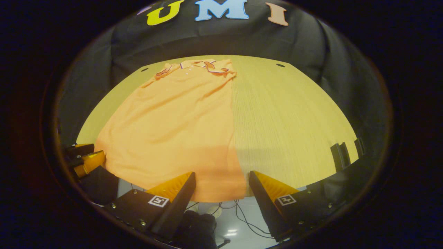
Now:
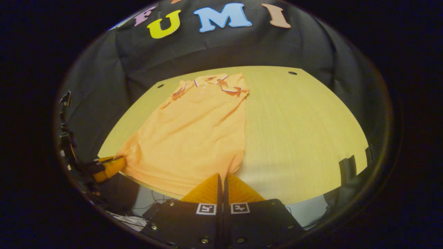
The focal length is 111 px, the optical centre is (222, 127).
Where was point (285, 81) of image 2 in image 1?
[273, 70]
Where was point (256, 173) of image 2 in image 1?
[245, 152]
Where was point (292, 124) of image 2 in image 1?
[281, 106]
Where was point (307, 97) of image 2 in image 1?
[295, 86]
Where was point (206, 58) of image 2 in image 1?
[195, 45]
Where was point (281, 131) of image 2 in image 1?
[270, 111]
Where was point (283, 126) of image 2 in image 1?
[272, 107]
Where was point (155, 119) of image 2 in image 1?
[135, 97]
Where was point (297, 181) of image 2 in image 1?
[292, 164]
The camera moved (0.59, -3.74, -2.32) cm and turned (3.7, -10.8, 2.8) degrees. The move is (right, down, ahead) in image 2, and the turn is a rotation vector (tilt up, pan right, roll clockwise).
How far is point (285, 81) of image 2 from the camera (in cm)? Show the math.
In image 1: (273, 70)
Lens distortion: too large to triangulate
Depth by eye ≈ 33.6 cm
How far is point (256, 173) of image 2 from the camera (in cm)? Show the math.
In image 1: (245, 152)
Lens distortion: too large to triangulate
Depth by eye ≈ 15.8 cm
